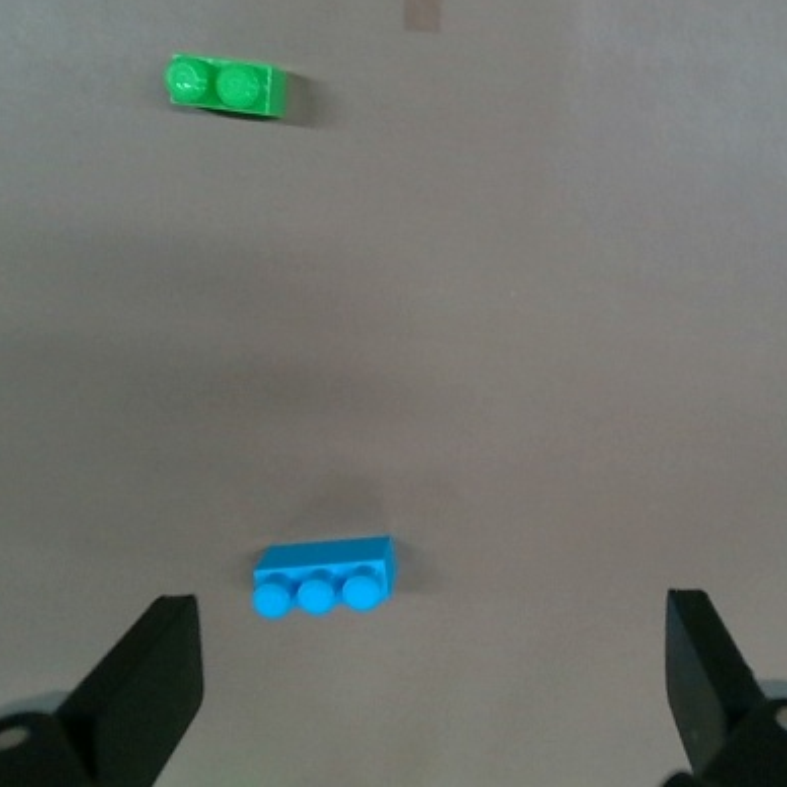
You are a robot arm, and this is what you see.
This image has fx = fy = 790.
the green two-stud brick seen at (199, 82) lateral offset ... 165 millimeters to the left.
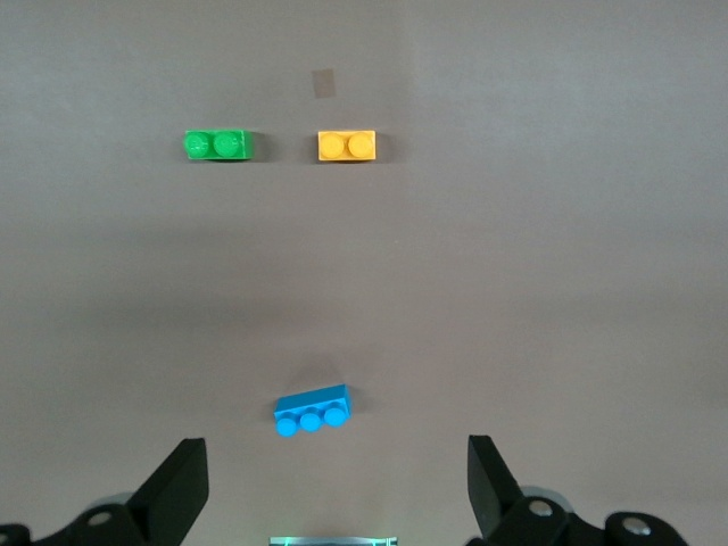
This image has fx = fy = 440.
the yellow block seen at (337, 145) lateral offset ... 23 millimeters to the left.
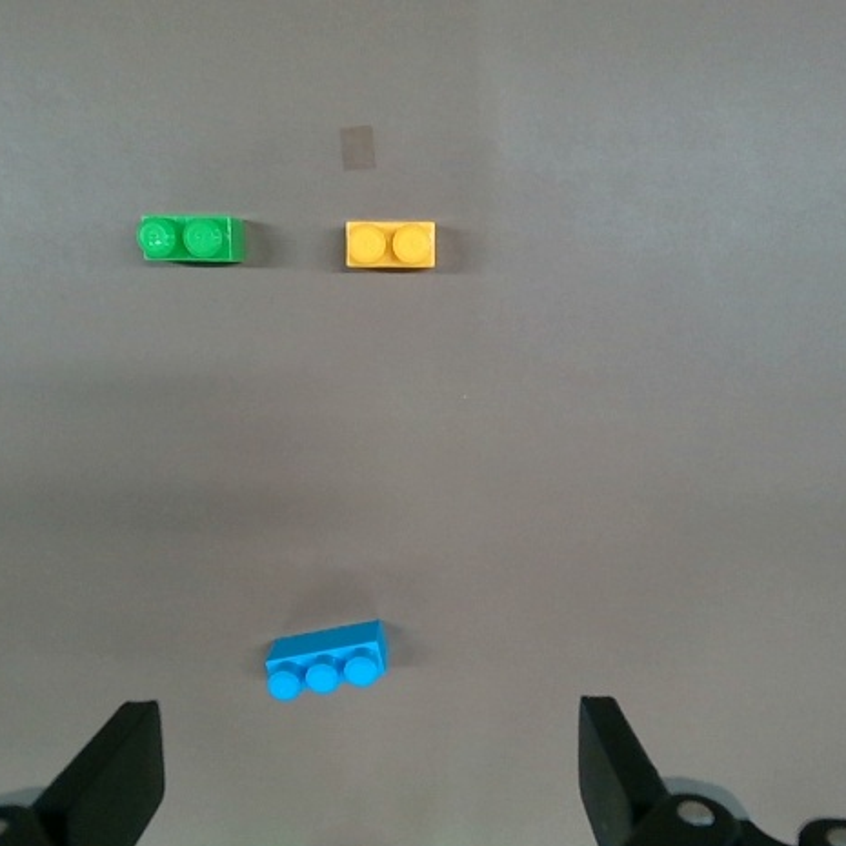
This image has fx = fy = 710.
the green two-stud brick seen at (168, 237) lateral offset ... 160 millimeters to the left.
